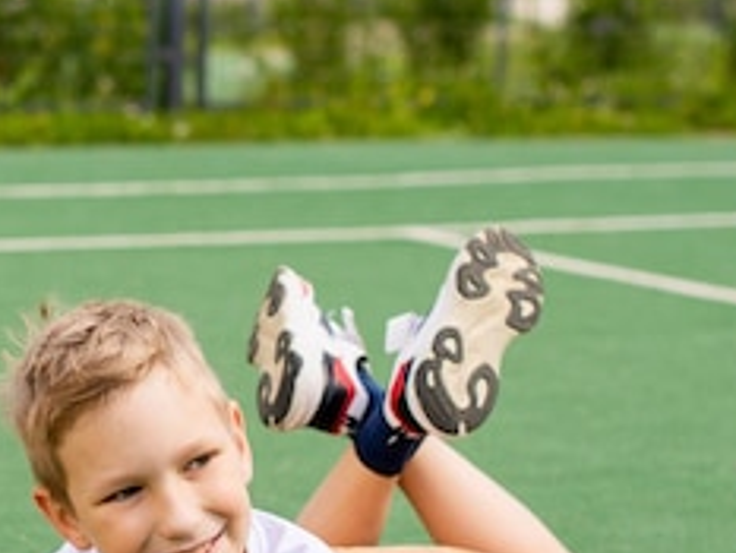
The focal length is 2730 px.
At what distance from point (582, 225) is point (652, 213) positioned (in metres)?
0.63

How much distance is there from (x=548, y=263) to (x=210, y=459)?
240 inches

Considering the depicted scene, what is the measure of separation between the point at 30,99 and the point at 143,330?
37.3ft

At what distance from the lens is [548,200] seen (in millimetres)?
11364

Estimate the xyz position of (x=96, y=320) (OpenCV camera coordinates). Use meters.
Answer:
(-0.31, 0.05, 3.11)

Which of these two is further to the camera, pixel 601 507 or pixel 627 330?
pixel 627 330

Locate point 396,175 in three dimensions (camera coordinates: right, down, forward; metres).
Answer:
(0.13, -0.46, 12.55)

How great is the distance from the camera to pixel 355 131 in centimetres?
1496

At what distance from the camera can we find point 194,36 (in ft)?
49.4

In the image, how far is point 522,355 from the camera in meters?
7.20

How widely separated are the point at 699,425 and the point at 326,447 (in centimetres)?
89

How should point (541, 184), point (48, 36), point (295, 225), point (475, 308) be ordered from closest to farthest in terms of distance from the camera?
point (475, 308) < point (295, 225) < point (541, 184) < point (48, 36)

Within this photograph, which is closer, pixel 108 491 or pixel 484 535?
pixel 108 491

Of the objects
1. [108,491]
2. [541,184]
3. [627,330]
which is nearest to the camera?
[108,491]

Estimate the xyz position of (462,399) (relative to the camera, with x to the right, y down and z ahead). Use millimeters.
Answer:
(139, 182, 4043)

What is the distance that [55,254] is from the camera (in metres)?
9.21

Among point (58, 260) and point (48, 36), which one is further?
point (48, 36)

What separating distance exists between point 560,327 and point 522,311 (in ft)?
11.6

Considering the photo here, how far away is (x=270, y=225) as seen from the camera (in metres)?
10.2

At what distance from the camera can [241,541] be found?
3190 mm

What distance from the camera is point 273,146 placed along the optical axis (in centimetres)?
1413

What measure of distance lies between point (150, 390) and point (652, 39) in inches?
527

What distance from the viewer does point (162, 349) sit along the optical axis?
310 centimetres
